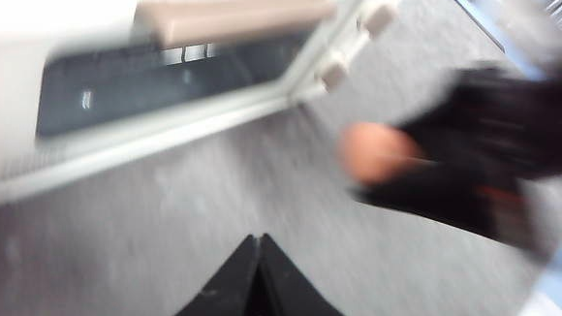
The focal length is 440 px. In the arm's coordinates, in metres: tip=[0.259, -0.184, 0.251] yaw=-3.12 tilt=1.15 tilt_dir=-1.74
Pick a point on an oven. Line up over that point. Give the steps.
Oven: pixel (0, 101)
Where the gripper would land: below the image
Offset right in the image ≈ -0.107 m
Offset up in the image ≈ 0.105 m
Image right, in the arm's axes = (cos(yaw), sin(yaw)) = (cos(-3.12), sin(-3.12)) = (-1.000, -0.022)
Image up, in the arm's axes = (-sin(yaw), cos(yaw)) = (0.022, -1.000)
Move = offset right × image right + offset up × image up = -0.107 × (-1.000, -0.022) + 0.105 × (0.022, -1.000) = (0.109, -0.103) m
Target = tip + move = (0.259, -0.184) + (0.109, -0.103) = (0.368, -0.287) m
Distance to move = √(0.109² + (-0.103)²) = 0.150 m
Already lined up (within 0.02 m)? 0.150 ≥ 0.02, so no
